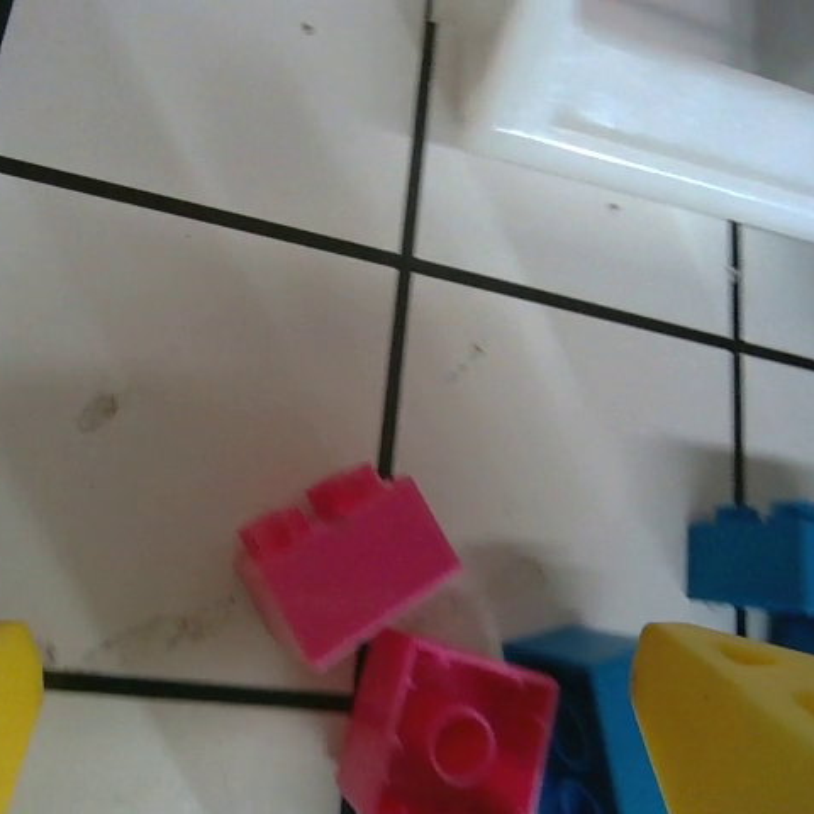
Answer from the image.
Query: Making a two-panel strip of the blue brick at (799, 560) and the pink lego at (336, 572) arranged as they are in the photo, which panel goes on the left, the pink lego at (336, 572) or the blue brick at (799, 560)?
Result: the pink lego
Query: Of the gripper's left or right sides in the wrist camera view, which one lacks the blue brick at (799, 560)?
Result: left
